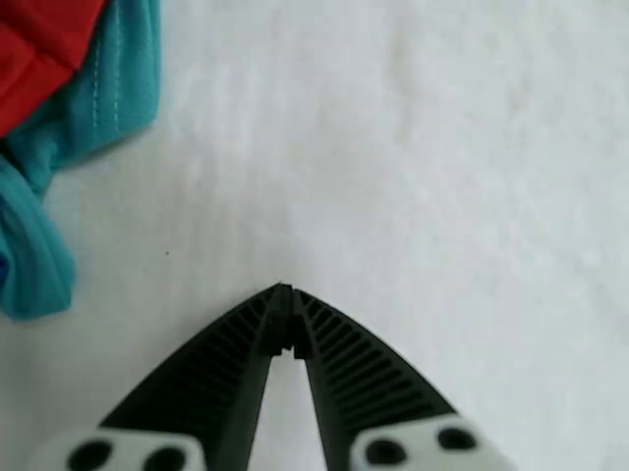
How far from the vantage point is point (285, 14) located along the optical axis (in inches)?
4.88

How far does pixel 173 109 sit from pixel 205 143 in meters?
0.014

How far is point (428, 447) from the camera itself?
7.1 centimetres

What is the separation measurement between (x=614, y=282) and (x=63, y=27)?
0.508ft

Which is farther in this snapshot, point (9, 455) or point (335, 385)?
point (9, 455)

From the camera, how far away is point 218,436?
0.251ft

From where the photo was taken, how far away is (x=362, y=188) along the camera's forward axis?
12.7 centimetres

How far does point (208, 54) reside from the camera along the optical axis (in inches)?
5.00

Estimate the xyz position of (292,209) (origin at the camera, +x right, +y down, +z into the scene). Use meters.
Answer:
(-0.006, -0.007, 0.129)

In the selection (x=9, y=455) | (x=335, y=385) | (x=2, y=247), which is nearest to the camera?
(x=335, y=385)

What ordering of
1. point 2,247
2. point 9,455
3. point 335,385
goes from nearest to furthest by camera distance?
1. point 335,385
2. point 2,247
3. point 9,455

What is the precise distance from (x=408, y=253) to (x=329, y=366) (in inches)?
1.86

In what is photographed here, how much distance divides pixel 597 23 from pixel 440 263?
2.99 inches

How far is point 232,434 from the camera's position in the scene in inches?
3.15

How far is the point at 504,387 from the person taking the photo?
0.129 metres

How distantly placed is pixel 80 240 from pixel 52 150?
0.091ft

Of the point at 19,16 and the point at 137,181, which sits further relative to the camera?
the point at 137,181

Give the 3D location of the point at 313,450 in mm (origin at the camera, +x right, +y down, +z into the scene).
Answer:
(0, 66, 136)

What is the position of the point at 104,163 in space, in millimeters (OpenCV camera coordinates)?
(-63, -21, 133)

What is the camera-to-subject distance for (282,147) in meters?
0.128

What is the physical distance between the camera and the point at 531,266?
0.411 feet

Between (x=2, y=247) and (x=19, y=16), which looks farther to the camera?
(x=2, y=247)

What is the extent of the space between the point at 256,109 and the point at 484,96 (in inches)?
2.49
